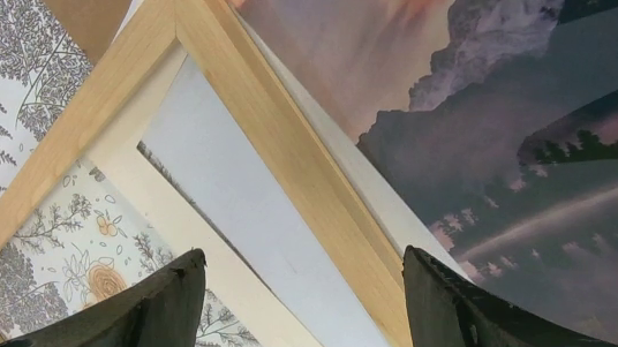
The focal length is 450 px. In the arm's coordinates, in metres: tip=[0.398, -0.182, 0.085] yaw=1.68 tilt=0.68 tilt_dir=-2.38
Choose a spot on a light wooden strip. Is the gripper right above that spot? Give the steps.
Light wooden strip: pixel (211, 32)
Going straight down, the gripper lands at: (359, 209)
Gap right in the image ≈ -0.067 m
Gap up in the image ≈ 0.072 m
Image right, in the arm's axes = (cos(yaw), sin(yaw)) = (cos(1.68), sin(1.68)) = (-0.109, 0.994)
Image up, in the arm's axes = (-sin(yaw), cos(yaw)) = (-0.994, -0.109)
Move = gap right × image right + gap up × image up = -0.067 × (-0.109, 0.994) + 0.072 × (-0.994, -0.109) = (-0.064, -0.074) m
Target = tip + move = (0.398, -0.182) + (-0.064, -0.074) = (0.334, -0.256) m
Length of the move = √((-0.064)² + (-0.074)²) = 0.098 m
Lined up (within 0.02 m)? 0.098 ≥ 0.02, so no
